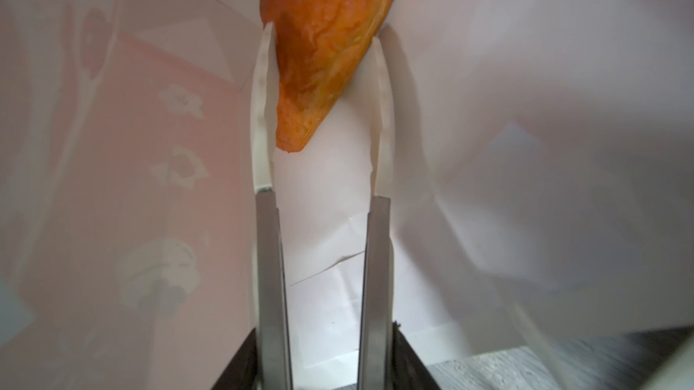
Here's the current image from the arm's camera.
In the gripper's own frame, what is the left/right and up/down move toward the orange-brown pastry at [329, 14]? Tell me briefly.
It's 4 mm to the right and 102 mm up.
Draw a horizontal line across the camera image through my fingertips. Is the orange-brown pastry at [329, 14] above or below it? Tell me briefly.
The orange-brown pastry at [329, 14] appears above the fingertips in the camera image.
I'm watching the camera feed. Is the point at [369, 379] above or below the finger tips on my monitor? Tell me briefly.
In the photo, the point at [369, 379] is below the finger tips.
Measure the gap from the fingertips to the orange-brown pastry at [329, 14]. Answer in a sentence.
From the fingertips, the distance to the orange-brown pastry comes to 136 mm.
